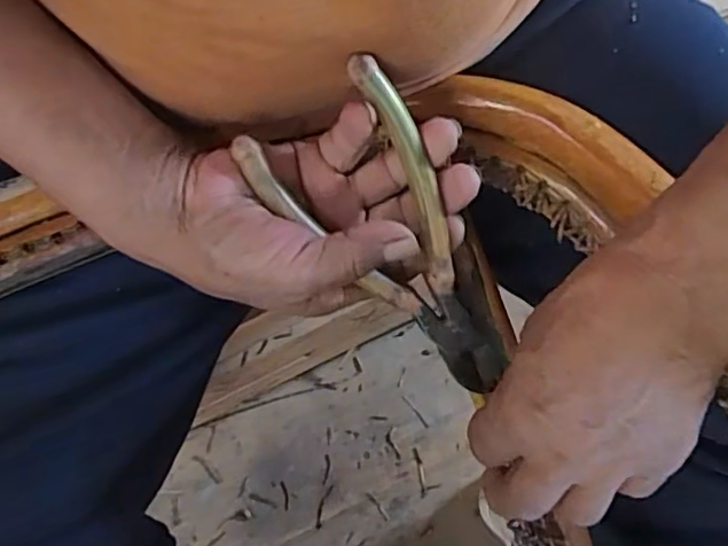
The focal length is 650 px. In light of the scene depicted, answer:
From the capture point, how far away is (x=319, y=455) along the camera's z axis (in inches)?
26.80

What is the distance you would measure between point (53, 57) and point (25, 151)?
43mm

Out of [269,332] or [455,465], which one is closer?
[269,332]

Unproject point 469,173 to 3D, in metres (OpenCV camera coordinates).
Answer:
(0.048, -0.045, 0.292)

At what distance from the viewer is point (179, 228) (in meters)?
0.280

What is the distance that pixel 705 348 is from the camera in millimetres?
226

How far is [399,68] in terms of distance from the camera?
288 millimetres

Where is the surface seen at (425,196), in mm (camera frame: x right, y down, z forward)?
(28, -34, 293)

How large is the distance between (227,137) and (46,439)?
0.591ft

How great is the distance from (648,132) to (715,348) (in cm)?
11.7

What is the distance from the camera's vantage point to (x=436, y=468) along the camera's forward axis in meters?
0.673

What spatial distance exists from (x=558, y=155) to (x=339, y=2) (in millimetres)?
134

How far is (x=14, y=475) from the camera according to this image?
12.69 inches

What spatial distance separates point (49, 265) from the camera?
31.8 centimetres

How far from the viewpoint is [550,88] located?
0.321m

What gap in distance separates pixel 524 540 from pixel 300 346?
304 mm

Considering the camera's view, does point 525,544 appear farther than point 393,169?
Yes

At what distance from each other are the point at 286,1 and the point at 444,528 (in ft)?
1.833

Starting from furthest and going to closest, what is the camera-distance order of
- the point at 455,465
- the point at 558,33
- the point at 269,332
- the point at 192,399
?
the point at 455,465 > the point at 269,332 > the point at 192,399 > the point at 558,33

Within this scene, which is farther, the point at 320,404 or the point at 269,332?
the point at 320,404

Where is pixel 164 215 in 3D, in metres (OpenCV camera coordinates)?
(-0.086, -0.025, 0.281)

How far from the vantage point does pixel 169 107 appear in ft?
0.991

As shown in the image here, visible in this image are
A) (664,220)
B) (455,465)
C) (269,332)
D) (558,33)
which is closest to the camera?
(664,220)
